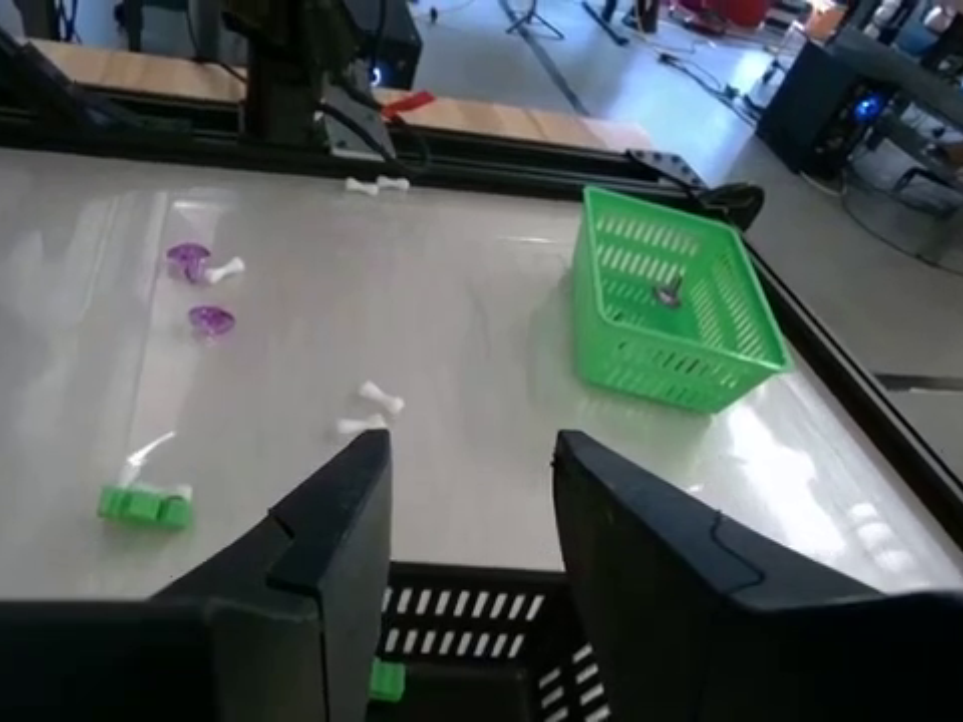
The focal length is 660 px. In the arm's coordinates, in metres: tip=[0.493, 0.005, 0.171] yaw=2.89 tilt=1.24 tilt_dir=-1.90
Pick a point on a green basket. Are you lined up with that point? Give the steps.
Green basket: at (691, 353)
Where the gripper would land if it went straight down: below the image
Gap right in the image ≈ 0.159 m
Gap up in the image ≈ 0.199 m
Image right, in the arm's axes = (cos(yaw), sin(yaw)) = (cos(2.89), sin(2.89)) = (-0.969, 0.249)
Image up, in the arm's axes = (-sin(yaw), cos(yaw)) = (-0.249, -0.969)
Move = gap right × image right + gap up × image up = 0.159 × (-0.969, 0.249) + 0.199 × (-0.249, -0.969) = (-0.204, -0.153) m
Goal = tip + move = (0.493, 0.005) + (-0.204, -0.153) = (0.289, -0.148) m
Length of the move = √((-0.204)² + (-0.153)²) = 0.255 m
Lined up (within 0.02 m)? 0.255 ≥ 0.02, so no
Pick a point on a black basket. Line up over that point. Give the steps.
Black basket: at (480, 624)
Where the gripper would land if it went straight down: below the image
Gap right in the image ≈ 0.038 m
Gap up in the image ≈ 0.047 m
Image right, in the arm's axes = (cos(yaw), sin(yaw)) = (cos(2.89), sin(2.89)) = (-0.969, 0.249)
Image up, in the arm's axes = (-sin(yaw), cos(yaw)) = (-0.249, -0.969)
Move = gap right × image right + gap up × image up = 0.038 × (-0.969, 0.249) + 0.047 × (-0.249, -0.969) = (-0.049, -0.036) m
Goal = tip + move = (0.493, 0.005) + (-0.049, -0.036) = (0.444, -0.031) m
Length of the move = √((-0.049)² + (-0.036)²) = 0.061 m
Lined up before moving (within 0.02 m)? 0.061 ≥ 0.02, so no
